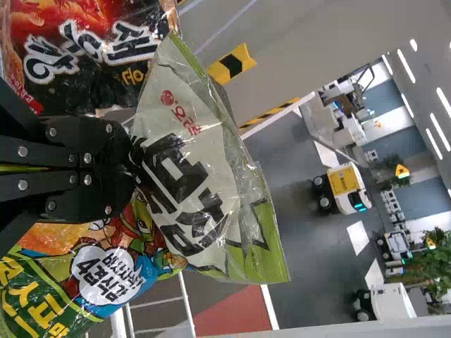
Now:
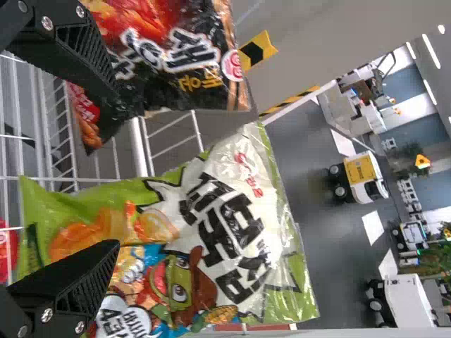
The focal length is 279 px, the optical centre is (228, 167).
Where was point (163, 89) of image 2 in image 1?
[110, 84]
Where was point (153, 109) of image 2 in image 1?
[104, 107]
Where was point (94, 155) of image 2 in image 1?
hidden
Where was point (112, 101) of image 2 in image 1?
[54, 96]
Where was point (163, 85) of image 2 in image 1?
[109, 80]
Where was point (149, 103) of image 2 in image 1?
[99, 100]
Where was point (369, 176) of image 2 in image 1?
[352, 187]
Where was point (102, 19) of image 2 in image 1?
[40, 9]
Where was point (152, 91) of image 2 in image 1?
[99, 86]
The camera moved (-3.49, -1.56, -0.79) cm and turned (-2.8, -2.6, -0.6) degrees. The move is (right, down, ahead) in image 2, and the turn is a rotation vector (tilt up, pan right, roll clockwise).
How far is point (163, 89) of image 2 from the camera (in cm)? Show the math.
Same point in image 1: (110, 84)
Lens distortion: small
Corrected for the turn = (110, 84) rotated by (2.8, 2.6, 0.6) degrees = (124, 69)
Shift in x = 124 - 163 = -39 px
Pixels from centre = 124 - 228 = -104 px
Depth = (focal length × move right - pixels from centre × move ahead) / shift = (279 × (-3.49) - (-104) × (-0.79)) / (-39) = (-973.71 - 82.16) / (-39) = -1055.87 / (-39) = 27.1 cm
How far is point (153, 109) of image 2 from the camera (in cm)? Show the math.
Same point in image 1: (104, 107)
Lens distortion: small
Corrected for the turn = (104, 107) rotated by (2.8, 2.6, 0.6) degrees = (118, 93)
Shift in x = 118 - 153 = -35 px
Pixels from centre = 118 - 228 = -110 px
Depth = (focal length × move right - pixels from centre × move ahead) / shift = (279 × (-3.49) - (-110) × (-0.79)) / (-35) = (-973.71 - 86.9) / (-35) = -1060.61 / (-35) = 30.3 cm
